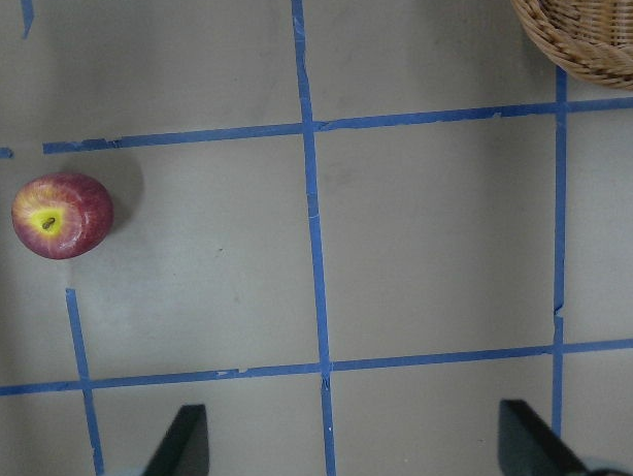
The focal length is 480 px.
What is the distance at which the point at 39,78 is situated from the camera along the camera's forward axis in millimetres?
438

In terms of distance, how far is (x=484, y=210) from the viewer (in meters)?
0.462

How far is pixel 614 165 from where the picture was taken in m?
0.456

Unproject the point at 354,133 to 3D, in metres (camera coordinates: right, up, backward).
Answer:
(0.035, 0.097, -0.448)

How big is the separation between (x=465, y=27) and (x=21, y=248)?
468 mm

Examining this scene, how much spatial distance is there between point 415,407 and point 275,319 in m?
0.173

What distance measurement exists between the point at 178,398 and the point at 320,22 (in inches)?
15.40

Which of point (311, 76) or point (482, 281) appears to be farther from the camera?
point (482, 281)

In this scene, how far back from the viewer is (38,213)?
0.394 m

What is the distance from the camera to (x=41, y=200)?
391mm

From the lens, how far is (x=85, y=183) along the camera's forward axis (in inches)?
16.13

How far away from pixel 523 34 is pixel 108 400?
0.536 metres

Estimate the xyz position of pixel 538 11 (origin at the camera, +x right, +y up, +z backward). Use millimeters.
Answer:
(170, 173, -366)

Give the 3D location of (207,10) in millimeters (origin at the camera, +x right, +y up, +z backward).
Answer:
(-97, 203, -429)

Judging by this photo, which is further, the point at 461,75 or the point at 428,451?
the point at 428,451

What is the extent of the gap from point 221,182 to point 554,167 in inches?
12.43

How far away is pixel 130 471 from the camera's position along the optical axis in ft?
1.663

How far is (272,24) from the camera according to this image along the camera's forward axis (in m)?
0.431

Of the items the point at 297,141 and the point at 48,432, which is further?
the point at 48,432

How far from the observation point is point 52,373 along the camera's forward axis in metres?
0.487

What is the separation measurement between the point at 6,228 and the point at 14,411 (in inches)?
7.59
